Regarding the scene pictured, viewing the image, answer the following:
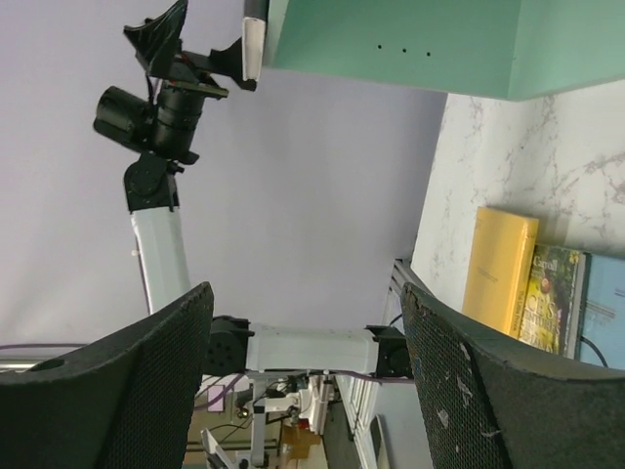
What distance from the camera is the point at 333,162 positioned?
0.80 meters

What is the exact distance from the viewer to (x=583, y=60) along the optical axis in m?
0.39

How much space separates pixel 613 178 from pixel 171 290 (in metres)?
0.52

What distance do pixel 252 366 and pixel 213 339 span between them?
0.07 metres

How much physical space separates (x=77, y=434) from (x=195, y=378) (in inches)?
2.46

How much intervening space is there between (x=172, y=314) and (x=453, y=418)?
8.0 cm

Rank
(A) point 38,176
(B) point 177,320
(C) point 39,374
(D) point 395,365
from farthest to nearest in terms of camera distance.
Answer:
(A) point 38,176 → (D) point 395,365 → (B) point 177,320 → (C) point 39,374

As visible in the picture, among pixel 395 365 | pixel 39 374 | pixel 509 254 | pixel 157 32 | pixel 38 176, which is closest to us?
pixel 39 374

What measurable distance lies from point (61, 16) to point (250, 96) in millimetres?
337

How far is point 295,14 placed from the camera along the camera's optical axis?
431 millimetres

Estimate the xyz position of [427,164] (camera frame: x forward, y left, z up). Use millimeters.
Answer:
(829, -254, 154)

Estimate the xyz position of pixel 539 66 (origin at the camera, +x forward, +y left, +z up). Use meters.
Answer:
(0.446, -0.271, 0.199)

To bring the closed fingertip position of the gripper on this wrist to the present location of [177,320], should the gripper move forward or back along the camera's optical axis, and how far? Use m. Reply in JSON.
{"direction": "back", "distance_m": 0.041}

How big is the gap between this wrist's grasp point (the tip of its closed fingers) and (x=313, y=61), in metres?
0.38

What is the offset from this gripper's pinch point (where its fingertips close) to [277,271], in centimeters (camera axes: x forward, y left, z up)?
(72.0, 7.2, -6.0)

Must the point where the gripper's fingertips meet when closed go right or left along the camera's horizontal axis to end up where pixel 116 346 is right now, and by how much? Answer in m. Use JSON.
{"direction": "left", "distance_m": 0.042}

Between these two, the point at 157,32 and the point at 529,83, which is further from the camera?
the point at 529,83

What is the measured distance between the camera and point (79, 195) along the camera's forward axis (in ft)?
2.46

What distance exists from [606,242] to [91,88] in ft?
2.65

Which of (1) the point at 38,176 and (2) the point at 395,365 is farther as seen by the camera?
(1) the point at 38,176

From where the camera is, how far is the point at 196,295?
128 millimetres

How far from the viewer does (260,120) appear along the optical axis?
746 mm

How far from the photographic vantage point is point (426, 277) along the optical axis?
0.75 metres

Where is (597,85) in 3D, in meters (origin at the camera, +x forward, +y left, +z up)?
(0.396, -0.300, 0.157)

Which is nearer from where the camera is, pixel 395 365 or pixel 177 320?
pixel 177 320

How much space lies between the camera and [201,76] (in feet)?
1.58

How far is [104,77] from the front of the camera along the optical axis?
0.68m
